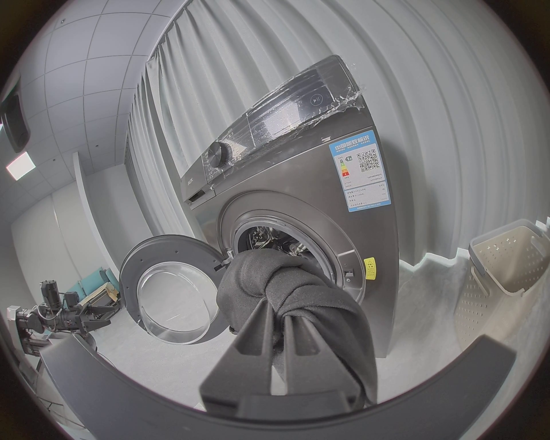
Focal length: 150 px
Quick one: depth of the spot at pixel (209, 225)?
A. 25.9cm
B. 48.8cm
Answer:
B
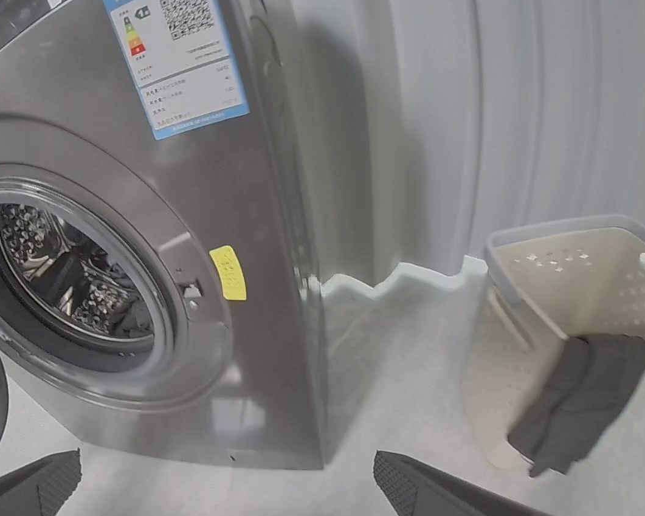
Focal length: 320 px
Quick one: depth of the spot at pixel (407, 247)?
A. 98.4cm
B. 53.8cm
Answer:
A
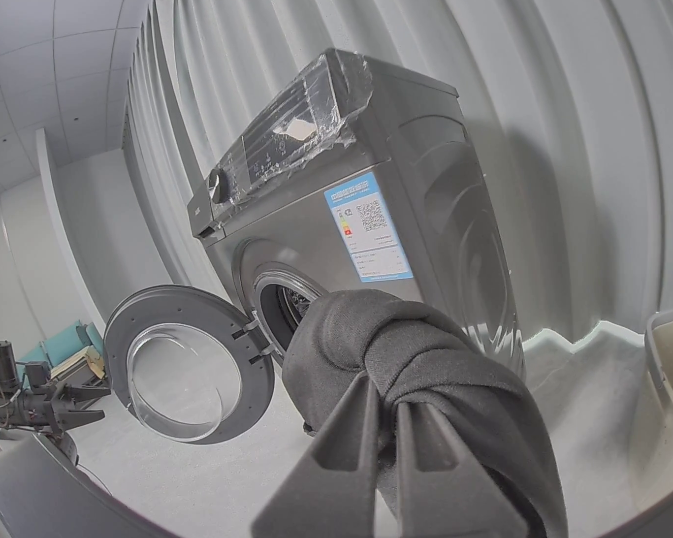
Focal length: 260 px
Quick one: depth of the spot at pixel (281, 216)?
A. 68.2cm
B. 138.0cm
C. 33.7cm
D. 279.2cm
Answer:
C
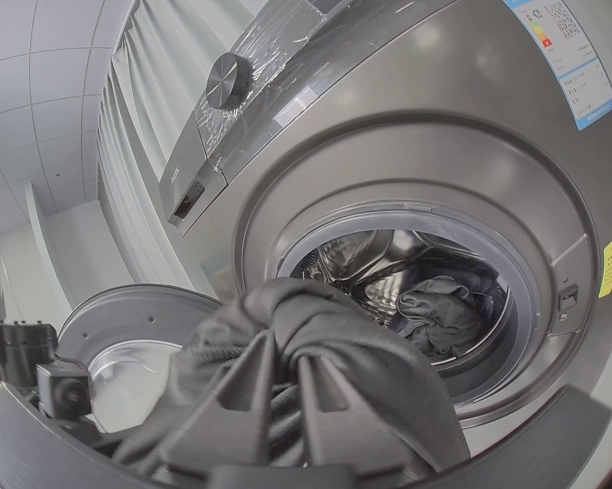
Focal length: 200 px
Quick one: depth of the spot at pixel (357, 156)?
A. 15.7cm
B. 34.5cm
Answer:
A
